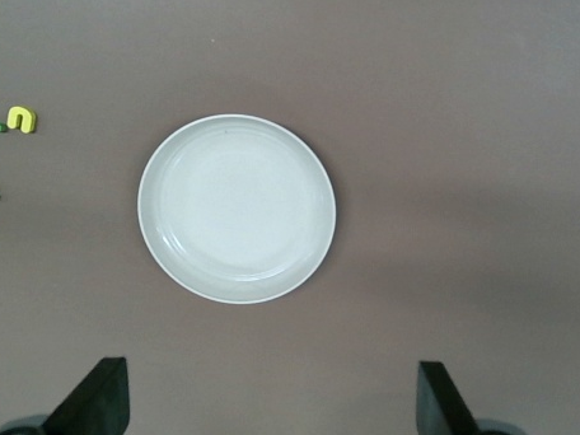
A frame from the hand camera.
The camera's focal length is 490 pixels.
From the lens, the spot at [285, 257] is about 53 cm away.
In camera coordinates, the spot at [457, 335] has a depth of 55 cm.
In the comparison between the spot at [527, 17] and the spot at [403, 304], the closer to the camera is the spot at [527, 17].
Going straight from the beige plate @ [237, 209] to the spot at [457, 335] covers 28 cm.
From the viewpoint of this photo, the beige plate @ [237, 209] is 52 cm away.
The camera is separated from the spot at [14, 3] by 47 cm.
